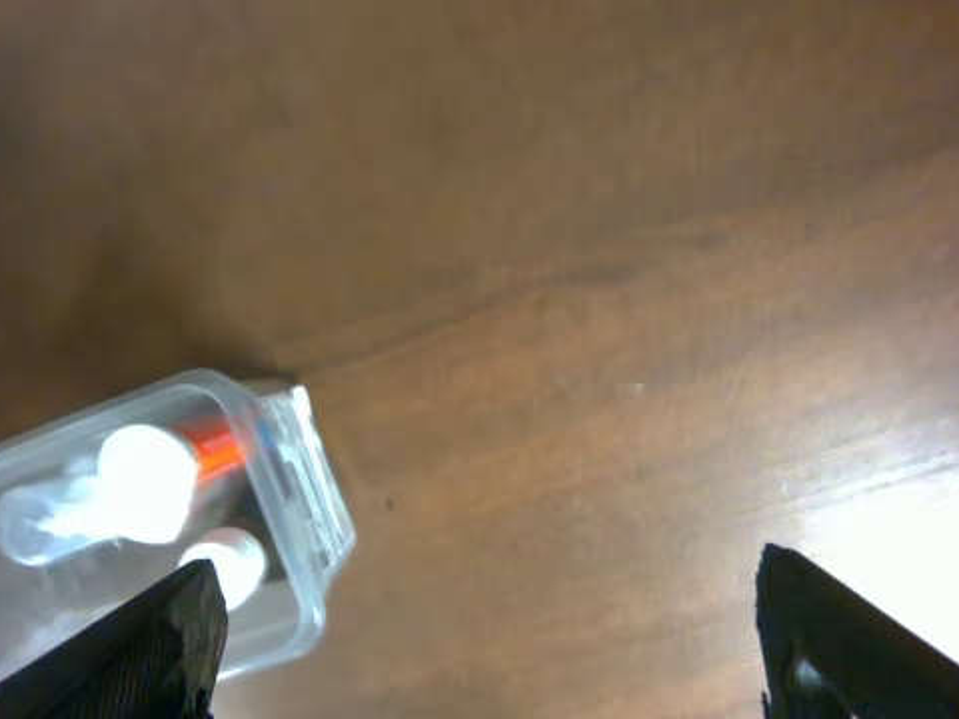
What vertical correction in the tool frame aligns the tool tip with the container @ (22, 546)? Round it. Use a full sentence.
In the gripper frame, the vertical correction needed to align with the container @ (22, 546) is 4 inches down.
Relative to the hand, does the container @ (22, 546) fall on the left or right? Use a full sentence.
Compared with the jaws, the container @ (22, 546) is off to the left.
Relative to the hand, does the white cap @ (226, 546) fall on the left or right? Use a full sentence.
Compared with the jaws, the white cap @ (226, 546) is off to the left.
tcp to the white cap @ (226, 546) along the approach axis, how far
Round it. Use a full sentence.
In the gripper's forward direction, the gap from the tips to the white cap @ (226, 546) measures 5 inches.
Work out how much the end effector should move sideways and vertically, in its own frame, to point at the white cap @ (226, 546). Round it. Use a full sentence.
To line the gripper up with the white cap @ (226, 546) in its own frame, it should move 4 inches left and 4 inches down.
